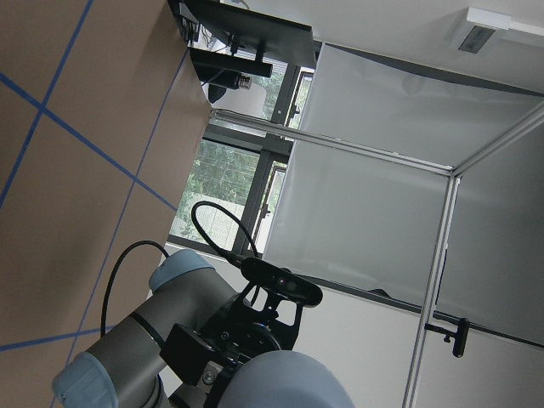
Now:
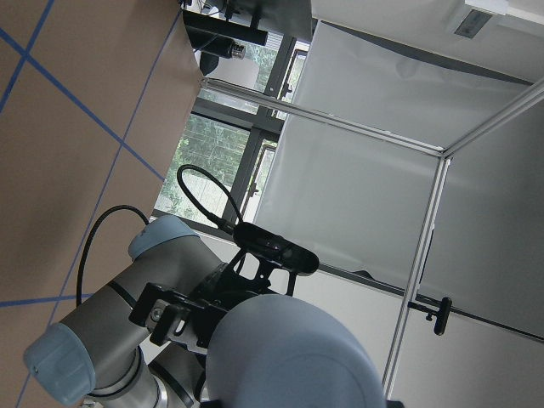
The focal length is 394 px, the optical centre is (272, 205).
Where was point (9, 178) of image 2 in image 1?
[29, 223]
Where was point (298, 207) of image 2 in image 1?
[311, 228]
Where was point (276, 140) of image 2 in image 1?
[286, 162]
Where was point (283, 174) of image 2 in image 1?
[294, 195]
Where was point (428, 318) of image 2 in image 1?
[446, 339]
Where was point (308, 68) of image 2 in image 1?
[315, 89]
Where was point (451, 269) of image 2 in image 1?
[469, 285]
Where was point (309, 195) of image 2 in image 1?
[321, 214]
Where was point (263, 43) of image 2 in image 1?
[269, 75]
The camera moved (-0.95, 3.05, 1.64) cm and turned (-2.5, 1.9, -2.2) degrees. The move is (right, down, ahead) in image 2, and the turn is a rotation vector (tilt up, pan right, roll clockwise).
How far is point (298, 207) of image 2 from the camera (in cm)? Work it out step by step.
Same point in image 1: (311, 228)
Lens distortion: small
Corrected for the turn = (311, 228) rotated by (2.5, -1.9, 2.2) degrees = (297, 212)
Shift in y = 212 - 207 = 5 px, too small to triangulate
Depth by eye ~ 272.4 cm
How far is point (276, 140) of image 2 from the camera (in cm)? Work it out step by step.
Same point in image 1: (286, 162)
Lens distortion: small
Corrected for the turn = (286, 162) rotated by (2.5, -1.9, 2.2) degrees = (275, 145)
Shift in y = 145 - 140 = 5 px, too small to triangulate
Depth by eye ~ 299.1 cm
